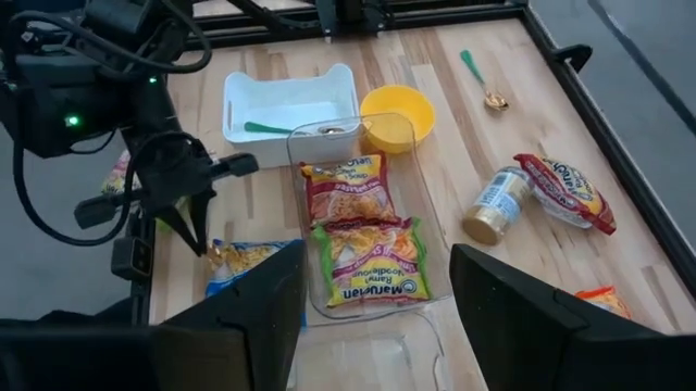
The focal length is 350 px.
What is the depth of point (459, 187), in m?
0.553
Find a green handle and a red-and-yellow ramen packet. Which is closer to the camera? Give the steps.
Green handle: pixel (468, 58), depth ~ 69.1 cm
Red-and-yellow ramen packet: pixel (349, 199), depth ~ 47.2 cm
Comparison: 47.2 < 69.1
Closer: red-and-yellow ramen packet
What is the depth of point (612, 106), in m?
1.795
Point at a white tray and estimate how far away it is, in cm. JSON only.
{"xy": [288, 103], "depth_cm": 60.9}
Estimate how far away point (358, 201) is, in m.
0.473
